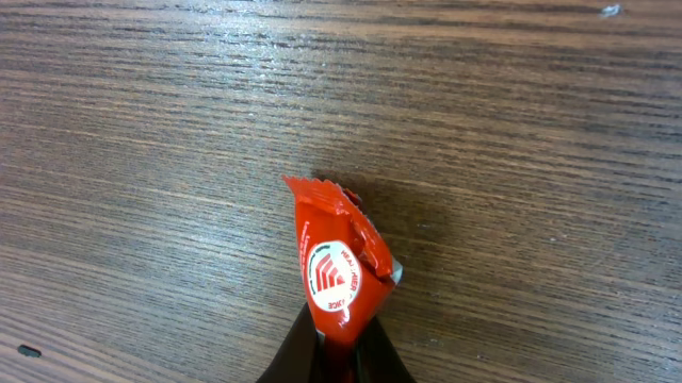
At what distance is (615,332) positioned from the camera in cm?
8.1

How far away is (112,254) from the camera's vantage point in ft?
0.390

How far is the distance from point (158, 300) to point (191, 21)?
0.300 feet

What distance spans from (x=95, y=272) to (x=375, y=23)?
4.99 inches

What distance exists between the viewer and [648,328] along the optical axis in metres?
0.078

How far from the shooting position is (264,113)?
87mm

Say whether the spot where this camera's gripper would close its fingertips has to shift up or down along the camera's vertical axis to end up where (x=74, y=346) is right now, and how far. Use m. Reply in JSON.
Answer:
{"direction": "down", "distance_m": 0.030}

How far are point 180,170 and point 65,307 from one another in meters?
0.089

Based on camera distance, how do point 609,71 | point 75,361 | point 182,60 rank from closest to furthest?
point 609,71
point 182,60
point 75,361

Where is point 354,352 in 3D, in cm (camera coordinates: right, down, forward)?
(0.4, 3.4, 7.3)

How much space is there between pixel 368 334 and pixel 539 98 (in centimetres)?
6.0

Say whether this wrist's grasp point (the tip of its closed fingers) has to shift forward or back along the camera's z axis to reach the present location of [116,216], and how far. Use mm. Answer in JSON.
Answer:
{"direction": "forward", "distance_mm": 18}

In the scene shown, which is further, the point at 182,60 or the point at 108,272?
the point at 108,272

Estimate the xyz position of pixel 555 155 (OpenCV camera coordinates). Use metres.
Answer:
(0.046, -0.007, 0.073)

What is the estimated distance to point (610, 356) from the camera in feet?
0.272

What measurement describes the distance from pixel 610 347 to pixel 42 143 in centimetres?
17.2

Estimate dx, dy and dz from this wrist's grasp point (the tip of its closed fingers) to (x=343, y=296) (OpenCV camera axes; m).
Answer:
(0.001, -0.013, -0.024)

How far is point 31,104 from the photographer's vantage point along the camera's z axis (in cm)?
10.7

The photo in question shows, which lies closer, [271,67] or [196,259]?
[271,67]

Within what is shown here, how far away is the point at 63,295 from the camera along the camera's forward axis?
13.4 cm

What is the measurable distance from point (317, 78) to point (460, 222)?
4.8 centimetres

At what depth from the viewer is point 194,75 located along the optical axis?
0.089 metres

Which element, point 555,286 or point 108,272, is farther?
point 108,272

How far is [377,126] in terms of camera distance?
0.081m

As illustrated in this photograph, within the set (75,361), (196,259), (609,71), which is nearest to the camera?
(609,71)

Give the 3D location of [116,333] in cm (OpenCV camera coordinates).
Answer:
(-8.5, 5.5, 13.2)

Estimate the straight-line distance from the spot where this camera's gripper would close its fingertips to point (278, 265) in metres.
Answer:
0.022
